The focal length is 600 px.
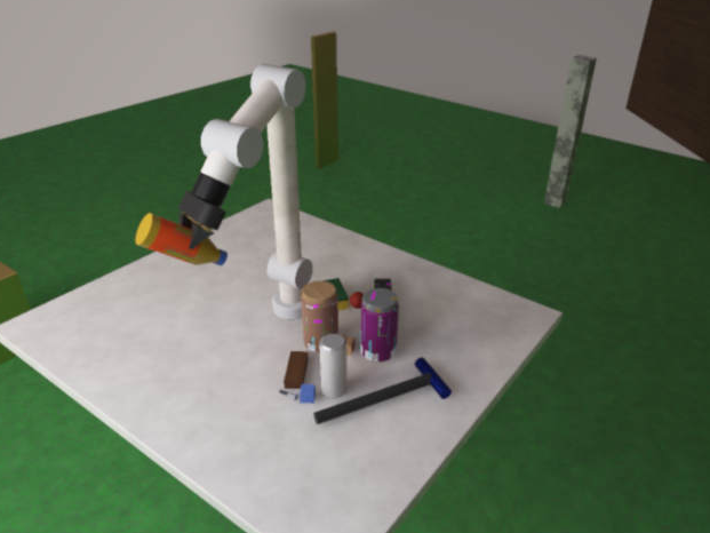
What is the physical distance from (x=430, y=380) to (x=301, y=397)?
0.270 m

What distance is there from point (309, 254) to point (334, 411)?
638 mm

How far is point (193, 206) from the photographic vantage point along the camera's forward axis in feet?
3.535

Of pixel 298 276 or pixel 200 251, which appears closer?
pixel 200 251

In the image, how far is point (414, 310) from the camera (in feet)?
4.877

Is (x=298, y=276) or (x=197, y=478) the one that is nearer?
(x=197, y=478)

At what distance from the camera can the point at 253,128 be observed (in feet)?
3.511

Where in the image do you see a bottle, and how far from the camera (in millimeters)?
(176, 241), 1064 millimeters

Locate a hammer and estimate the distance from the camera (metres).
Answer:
(388,392), 1.211 metres

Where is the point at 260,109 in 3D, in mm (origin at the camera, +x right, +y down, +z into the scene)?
(-174, -291, 1122)

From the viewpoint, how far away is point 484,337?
1.393 meters

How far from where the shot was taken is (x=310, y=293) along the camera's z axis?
1292mm

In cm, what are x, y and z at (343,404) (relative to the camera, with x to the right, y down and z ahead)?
(-2.2, 27.3, 118.3)

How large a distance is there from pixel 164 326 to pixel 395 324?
0.558 m

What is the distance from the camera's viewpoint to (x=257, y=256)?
5.597 ft

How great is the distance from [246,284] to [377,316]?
478mm

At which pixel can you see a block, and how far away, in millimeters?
(296, 370), 1275 millimeters

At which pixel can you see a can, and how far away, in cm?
(333,366), 117.9 cm

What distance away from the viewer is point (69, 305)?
151.1 centimetres

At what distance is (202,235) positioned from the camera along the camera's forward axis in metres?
1.063
